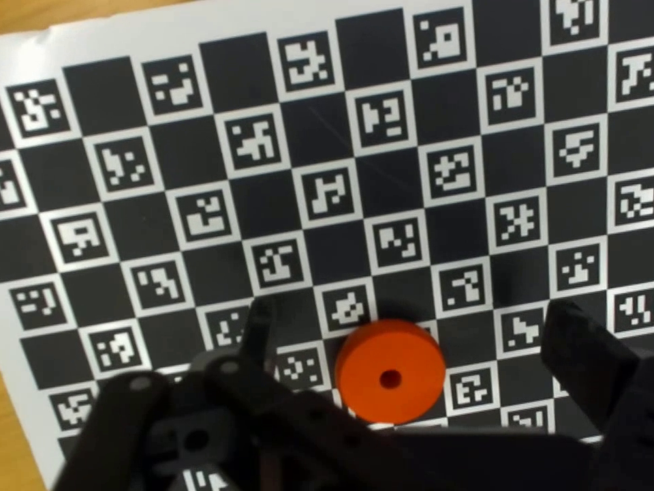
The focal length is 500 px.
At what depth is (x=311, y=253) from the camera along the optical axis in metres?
0.163

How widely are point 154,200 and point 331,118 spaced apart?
0.060 m

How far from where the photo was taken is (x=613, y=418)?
91 millimetres

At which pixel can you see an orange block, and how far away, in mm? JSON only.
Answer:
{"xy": [390, 350], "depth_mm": 164}

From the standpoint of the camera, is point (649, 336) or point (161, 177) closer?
point (161, 177)

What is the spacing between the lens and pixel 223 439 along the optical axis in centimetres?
11.4

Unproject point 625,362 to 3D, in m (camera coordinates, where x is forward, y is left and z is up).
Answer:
(0.124, -0.073, -0.029)

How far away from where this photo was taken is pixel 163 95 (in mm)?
147

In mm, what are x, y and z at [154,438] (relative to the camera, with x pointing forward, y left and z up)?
(99, 35, -39)

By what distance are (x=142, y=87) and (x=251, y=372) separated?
0.090 meters

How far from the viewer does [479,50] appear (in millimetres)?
150

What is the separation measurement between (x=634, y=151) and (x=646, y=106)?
0.046ft

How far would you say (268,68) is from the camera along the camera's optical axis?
147 millimetres

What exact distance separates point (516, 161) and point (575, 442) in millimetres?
92

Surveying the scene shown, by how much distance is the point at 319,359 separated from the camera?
0.175 m

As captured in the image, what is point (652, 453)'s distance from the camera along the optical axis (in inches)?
3.24

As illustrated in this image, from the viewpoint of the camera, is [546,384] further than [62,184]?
Yes

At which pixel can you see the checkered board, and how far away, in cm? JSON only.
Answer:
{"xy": [336, 248], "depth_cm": 16.4}
